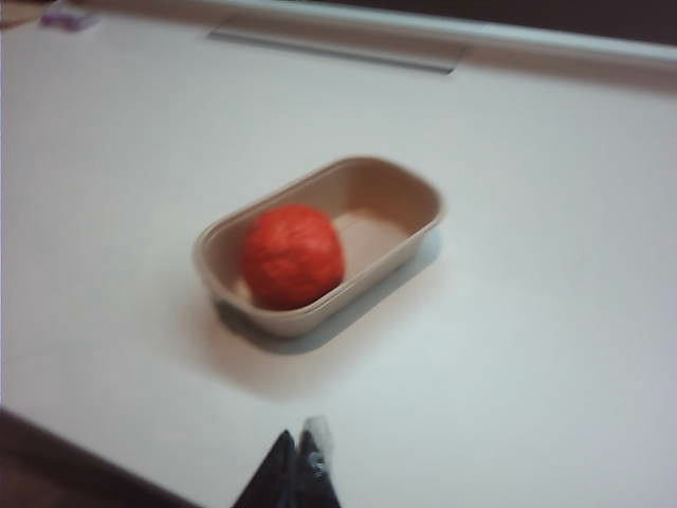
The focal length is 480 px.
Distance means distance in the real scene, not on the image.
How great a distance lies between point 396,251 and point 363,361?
0.254ft

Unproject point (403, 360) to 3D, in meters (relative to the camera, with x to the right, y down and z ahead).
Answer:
(0.039, 0.072, 0.322)

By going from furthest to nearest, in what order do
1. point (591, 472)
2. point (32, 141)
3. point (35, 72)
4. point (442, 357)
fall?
point (35, 72), point (32, 141), point (442, 357), point (591, 472)

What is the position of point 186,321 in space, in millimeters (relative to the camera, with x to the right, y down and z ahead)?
(-114, 50, 349)

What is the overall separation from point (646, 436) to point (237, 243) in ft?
0.963

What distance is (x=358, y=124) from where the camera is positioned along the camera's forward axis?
0.539 metres

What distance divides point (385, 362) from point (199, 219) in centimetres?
21.5

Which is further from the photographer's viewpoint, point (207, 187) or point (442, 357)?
point (207, 187)

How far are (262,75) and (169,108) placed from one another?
130 mm

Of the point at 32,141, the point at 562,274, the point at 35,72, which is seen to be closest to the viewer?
the point at 562,274

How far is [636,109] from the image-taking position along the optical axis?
0.550 metres

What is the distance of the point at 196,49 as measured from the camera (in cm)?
68.8

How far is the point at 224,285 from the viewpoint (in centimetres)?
35.5

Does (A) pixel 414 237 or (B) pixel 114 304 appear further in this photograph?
(B) pixel 114 304

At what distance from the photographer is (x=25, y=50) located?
701mm

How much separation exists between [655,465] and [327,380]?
19.4cm

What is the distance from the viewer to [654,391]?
303mm

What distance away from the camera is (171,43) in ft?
2.313

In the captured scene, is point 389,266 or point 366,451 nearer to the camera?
point 366,451

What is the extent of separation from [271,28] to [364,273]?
1.876 feet

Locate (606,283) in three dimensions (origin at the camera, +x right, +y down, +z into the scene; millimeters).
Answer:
(199, 23, 368)

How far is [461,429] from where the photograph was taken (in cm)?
28.8

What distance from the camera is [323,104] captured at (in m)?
0.572
